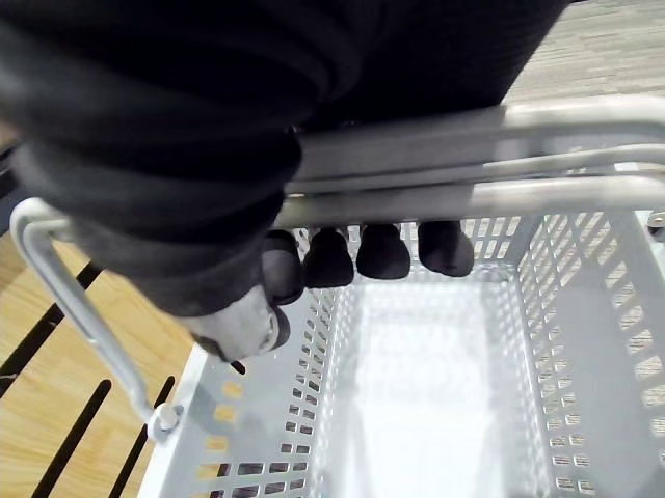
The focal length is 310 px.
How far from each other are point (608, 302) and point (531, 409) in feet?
0.474

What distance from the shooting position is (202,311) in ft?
0.233

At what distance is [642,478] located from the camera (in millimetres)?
156

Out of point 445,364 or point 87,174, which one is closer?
point 87,174

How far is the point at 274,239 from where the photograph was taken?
0.352ft

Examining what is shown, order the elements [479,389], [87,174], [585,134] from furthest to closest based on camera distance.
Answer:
[479,389], [585,134], [87,174]

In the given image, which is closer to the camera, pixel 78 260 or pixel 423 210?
pixel 423 210

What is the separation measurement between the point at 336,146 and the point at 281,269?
0.147ft

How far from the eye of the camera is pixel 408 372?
331 millimetres

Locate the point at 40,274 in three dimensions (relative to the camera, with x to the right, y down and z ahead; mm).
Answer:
(-90, 4, 99)

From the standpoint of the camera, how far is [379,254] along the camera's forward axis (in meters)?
0.117

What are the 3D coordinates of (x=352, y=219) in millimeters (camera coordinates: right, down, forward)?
(8, -12, 88)

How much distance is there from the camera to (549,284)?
0.268m

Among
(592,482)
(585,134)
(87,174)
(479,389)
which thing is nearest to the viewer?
(87,174)

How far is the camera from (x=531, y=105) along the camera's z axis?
0.065 metres

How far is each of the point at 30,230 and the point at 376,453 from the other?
312mm

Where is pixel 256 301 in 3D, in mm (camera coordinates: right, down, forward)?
(-17, 10, 79)

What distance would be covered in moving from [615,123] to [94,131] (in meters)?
0.093

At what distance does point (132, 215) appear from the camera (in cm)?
4.8

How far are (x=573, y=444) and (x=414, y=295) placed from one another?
0.602 feet

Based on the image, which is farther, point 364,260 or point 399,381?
point 399,381

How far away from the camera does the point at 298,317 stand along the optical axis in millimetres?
282

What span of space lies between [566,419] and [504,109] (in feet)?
0.877
